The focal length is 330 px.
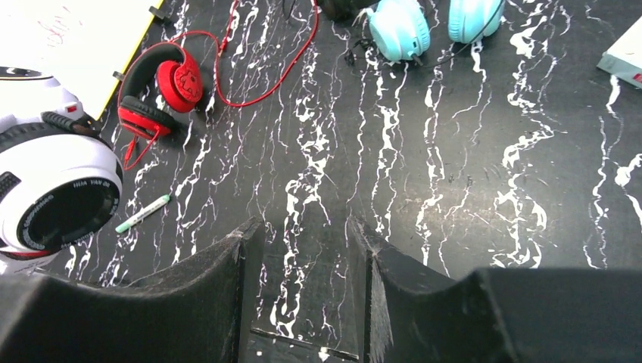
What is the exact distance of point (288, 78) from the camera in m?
0.53

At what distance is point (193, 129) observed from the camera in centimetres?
58.3

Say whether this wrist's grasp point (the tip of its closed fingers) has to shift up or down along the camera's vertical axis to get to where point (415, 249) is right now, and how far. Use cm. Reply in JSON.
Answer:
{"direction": "down", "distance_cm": 6.2}

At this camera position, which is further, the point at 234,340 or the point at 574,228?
the point at 574,228

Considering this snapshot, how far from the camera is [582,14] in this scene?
392 mm

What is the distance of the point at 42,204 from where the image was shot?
0.21m

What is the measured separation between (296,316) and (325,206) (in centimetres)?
15.3

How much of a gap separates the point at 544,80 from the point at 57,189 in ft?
1.62

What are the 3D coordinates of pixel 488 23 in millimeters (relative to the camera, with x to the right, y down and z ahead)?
(194, -188, 377)

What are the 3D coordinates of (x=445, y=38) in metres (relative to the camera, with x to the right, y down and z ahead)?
(0.171, -0.201, 0.449)

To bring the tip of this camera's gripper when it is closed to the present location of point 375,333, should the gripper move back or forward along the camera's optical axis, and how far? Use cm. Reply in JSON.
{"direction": "back", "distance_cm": 6.6}

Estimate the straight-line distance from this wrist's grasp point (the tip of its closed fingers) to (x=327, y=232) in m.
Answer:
0.30

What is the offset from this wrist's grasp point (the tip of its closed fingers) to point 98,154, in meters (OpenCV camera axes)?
(-0.157, -0.040, 0.091)

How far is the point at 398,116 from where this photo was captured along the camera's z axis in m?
0.45

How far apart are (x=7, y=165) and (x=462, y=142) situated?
428 millimetres

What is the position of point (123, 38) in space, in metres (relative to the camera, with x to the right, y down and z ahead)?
(-0.395, -0.293, 0.649)

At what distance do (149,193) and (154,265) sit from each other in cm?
13.0

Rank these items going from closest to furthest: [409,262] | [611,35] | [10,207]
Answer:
[409,262], [10,207], [611,35]

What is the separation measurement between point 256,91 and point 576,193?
46.6cm

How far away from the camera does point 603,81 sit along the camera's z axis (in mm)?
369

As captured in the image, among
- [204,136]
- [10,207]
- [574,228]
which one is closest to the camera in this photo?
[10,207]

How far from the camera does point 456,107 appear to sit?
423 millimetres

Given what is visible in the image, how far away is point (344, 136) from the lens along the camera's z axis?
0.47 metres

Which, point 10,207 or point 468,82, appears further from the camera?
point 468,82

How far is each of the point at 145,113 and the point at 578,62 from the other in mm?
609

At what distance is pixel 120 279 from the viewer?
0.57 m

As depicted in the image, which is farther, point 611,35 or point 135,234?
point 135,234
